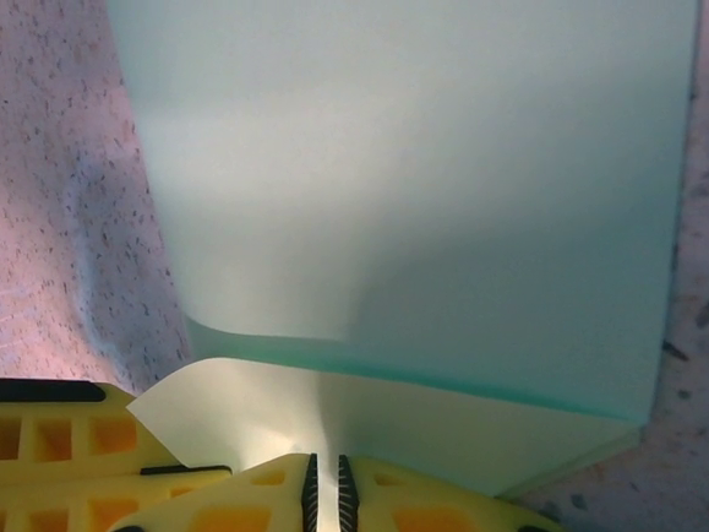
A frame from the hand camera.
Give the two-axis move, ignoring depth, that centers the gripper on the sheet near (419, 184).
right: 1.2 cm, then up: 5.7 cm

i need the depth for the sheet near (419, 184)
6.6 cm

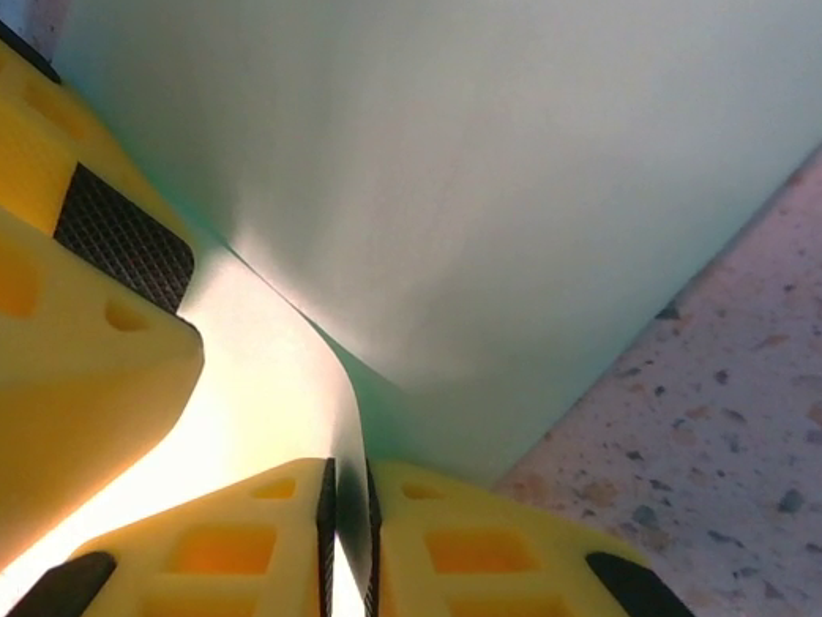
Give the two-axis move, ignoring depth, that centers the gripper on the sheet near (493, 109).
right: 1.7 cm, then up: 5.5 cm

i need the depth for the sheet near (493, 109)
7.5 cm

